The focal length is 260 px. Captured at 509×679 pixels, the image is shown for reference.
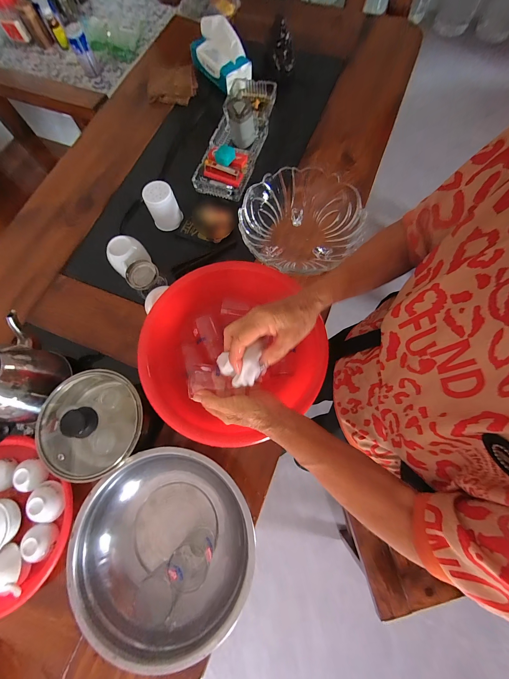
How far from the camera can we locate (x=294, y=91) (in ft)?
2.509

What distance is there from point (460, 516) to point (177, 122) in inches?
38.04

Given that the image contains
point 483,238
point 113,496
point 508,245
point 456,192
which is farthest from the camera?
point 113,496

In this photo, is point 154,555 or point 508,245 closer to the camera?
point 508,245

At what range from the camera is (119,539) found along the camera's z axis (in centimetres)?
40.2

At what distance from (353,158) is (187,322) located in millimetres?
596

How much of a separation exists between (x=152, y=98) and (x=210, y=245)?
52.9 cm

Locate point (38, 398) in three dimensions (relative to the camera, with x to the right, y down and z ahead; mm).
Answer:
(-365, 99, 441)

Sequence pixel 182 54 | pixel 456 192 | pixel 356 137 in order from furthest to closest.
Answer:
pixel 182 54, pixel 356 137, pixel 456 192

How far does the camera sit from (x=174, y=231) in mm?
614

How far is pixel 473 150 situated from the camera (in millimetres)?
2008

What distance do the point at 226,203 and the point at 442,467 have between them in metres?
0.626

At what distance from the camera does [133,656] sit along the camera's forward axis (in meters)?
0.341

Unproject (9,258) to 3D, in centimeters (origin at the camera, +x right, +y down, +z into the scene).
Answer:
(-54.6, -18.1, 58.2)

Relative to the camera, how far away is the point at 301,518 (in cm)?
103.3

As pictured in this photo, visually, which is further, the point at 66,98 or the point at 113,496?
the point at 66,98

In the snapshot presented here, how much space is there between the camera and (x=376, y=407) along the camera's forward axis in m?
0.356

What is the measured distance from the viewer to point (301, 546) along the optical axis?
1.007 meters

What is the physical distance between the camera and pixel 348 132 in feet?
2.303

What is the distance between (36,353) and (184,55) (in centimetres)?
101.1

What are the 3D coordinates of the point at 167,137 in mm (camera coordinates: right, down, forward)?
(-234, -544, 704)

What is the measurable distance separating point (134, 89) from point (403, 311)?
3.083ft

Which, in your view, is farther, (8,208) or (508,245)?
(8,208)
